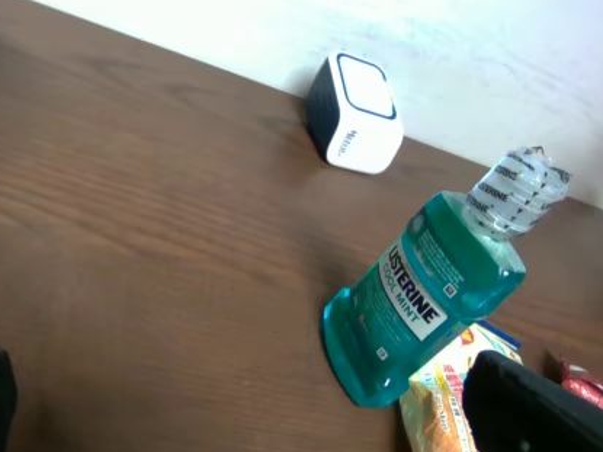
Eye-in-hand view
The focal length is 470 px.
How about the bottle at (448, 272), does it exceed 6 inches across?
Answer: no
